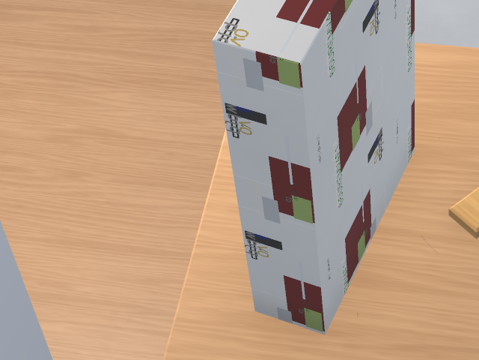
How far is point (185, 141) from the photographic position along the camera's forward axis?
86.21 inches

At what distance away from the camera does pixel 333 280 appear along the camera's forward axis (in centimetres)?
102.3

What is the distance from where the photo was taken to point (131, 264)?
6.752 ft

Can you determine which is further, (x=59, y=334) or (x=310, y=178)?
(x=59, y=334)

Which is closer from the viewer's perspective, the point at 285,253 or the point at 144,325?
the point at 285,253

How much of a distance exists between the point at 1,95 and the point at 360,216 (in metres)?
1.336

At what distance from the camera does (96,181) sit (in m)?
2.158

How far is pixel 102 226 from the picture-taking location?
210.4 cm

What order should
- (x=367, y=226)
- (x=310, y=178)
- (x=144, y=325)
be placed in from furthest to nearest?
1. (x=144, y=325)
2. (x=367, y=226)
3. (x=310, y=178)

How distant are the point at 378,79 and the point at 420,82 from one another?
0.212 metres

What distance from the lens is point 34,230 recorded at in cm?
211.2

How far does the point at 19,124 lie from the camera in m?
2.243

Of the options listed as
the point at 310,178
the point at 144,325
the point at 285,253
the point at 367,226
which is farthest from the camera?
the point at 144,325

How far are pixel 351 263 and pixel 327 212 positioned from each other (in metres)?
0.109

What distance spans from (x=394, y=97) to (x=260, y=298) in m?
0.174

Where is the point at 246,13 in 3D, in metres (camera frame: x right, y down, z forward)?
(0.004, -0.098, 0.848)

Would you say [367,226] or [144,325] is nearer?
[367,226]

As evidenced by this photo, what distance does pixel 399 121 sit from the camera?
3.509ft

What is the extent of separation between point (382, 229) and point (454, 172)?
7.8cm

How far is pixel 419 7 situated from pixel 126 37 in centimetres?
76.9

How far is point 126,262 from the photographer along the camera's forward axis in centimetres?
206.0

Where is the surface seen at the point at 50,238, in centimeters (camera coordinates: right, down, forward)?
(-27.6, 8.5, 210.1)

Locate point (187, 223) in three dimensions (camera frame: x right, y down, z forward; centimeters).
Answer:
(-7.6, 6.3, 209.4)
